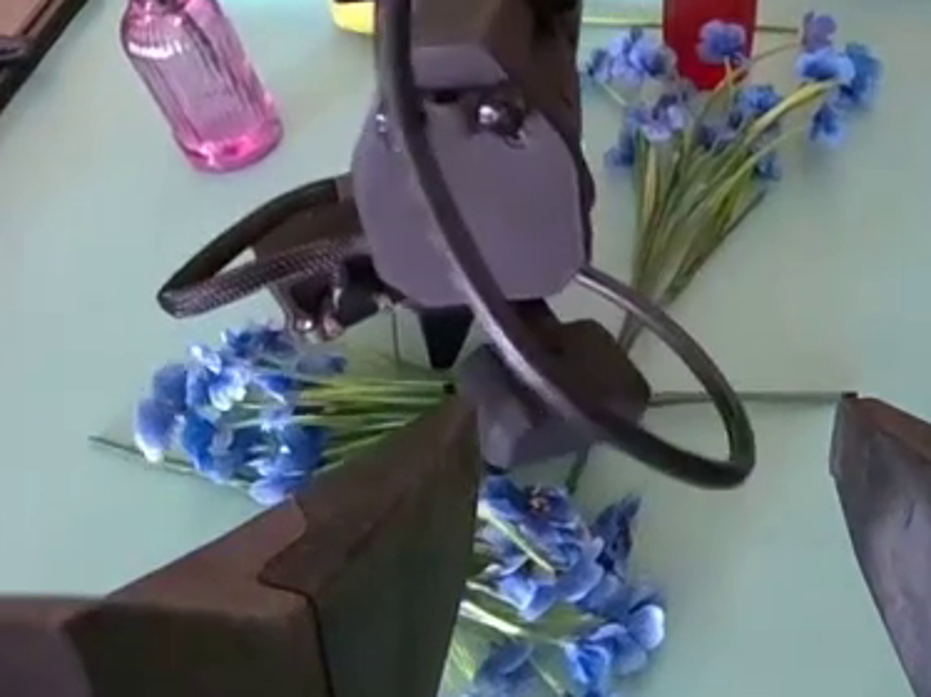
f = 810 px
Prompt: Which way, left or right, should you tell someone standing behind the camera and facing the same way to turn so the purple vase is straight ahead?
A: left
B: right
Response: A

Prompt: Which image direction, left or right, takes a centred tool toward the purple vase?
A: left
B: right
Response: A

